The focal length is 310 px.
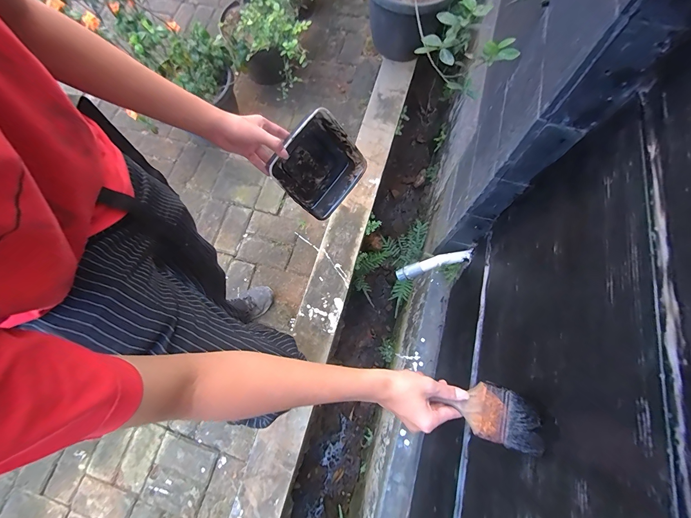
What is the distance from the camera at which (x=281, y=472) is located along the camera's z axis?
850 mm

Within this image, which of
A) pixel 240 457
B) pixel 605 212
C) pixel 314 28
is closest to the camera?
pixel 605 212

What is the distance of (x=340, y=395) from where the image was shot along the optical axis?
1.264 feet

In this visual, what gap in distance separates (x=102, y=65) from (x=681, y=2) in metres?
0.658

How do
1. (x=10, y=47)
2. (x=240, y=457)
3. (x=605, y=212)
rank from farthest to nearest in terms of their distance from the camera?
(x=240, y=457)
(x=605, y=212)
(x=10, y=47)

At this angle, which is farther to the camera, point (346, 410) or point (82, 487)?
point (346, 410)

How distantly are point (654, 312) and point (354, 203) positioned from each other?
0.868 meters

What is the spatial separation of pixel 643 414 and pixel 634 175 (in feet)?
0.894

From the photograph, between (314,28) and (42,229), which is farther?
(314,28)

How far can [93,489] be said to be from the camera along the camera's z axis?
1.023 meters

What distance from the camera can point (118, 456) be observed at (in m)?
1.046

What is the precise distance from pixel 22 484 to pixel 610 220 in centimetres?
174.1

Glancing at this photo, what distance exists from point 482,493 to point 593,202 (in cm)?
50.8

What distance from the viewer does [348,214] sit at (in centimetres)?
108.1

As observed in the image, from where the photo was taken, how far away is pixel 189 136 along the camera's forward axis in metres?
1.412

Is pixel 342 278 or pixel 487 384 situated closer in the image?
pixel 487 384

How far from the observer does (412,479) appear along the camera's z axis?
2.849 feet

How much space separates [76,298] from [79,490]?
1.156 meters

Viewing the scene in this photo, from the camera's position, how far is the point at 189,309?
16.18 inches

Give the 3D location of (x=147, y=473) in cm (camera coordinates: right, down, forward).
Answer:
(-66.2, 71.7, 102.8)

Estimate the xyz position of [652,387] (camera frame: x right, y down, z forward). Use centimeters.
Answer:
(28.5, 11.9, 28.5)

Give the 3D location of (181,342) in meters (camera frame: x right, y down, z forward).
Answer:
(-0.201, 0.103, 0.377)

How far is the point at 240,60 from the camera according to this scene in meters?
1.047
